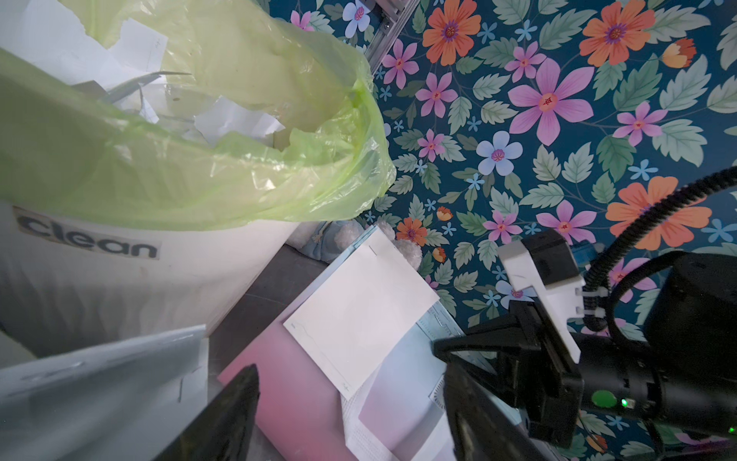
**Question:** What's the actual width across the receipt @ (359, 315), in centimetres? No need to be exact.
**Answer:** 8 cm

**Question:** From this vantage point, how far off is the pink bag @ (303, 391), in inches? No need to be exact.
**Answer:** 9 in

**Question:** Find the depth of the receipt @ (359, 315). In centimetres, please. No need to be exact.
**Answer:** 23 cm

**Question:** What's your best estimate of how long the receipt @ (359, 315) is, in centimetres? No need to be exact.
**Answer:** 12 cm

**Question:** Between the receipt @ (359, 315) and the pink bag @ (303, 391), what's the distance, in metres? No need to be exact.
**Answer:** 0.07 m

